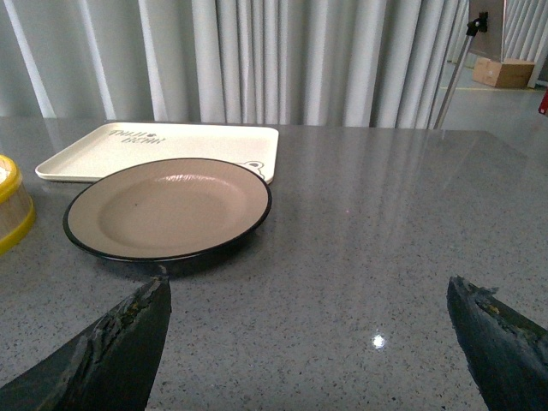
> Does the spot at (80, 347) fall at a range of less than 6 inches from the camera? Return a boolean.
True
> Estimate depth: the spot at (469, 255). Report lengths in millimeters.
387 millimeters
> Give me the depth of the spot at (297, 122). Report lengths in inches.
32.7 inches
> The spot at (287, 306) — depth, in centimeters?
31.5 centimeters
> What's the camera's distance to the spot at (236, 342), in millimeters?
281 millimeters
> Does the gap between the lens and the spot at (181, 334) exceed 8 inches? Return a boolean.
True
